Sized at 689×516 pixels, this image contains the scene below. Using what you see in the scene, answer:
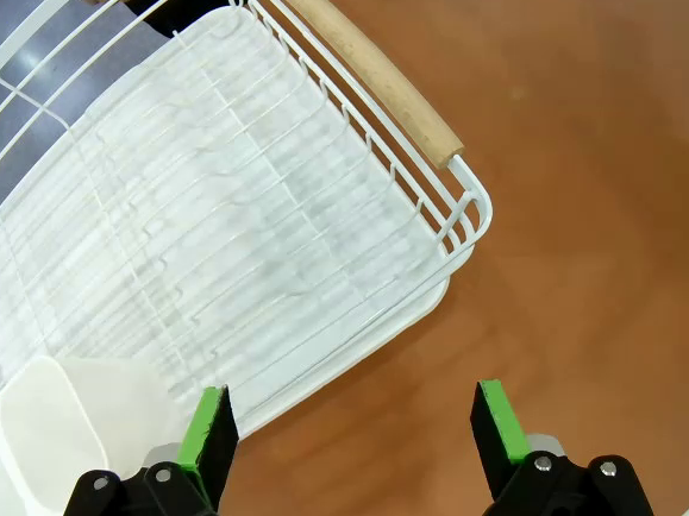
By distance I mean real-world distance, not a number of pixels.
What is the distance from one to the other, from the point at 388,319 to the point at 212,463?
172 millimetres

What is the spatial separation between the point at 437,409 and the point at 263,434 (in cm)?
11.8

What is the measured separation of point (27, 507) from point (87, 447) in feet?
0.229

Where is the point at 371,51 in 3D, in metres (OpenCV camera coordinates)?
(0.011, -0.088, 0.170)

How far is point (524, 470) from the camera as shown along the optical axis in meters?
0.088

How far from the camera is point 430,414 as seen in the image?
263 millimetres

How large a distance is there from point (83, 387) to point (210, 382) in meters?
0.120

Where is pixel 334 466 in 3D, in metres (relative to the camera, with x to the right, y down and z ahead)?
(-0.007, 0.139, 0.264)

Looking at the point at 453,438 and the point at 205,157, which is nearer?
the point at 453,438

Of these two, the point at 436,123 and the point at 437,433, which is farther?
the point at 437,433

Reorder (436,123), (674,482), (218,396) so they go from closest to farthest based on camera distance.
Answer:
(218,396) → (436,123) → (674,482)

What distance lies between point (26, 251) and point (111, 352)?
0.143 m

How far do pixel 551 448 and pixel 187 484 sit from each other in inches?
3.70

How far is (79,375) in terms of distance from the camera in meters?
0.170

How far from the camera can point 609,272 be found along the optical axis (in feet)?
0.856

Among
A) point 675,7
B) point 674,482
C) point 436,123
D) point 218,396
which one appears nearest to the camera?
point 218,396

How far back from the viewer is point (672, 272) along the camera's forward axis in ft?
0.830

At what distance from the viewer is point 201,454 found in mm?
106

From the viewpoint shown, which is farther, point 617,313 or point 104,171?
point 104,171

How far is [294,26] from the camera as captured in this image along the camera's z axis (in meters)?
0.321

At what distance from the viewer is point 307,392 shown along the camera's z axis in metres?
0.266

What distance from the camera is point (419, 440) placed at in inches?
10.29

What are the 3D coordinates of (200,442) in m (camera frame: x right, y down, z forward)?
(-0.041, 0.052, 0.109)
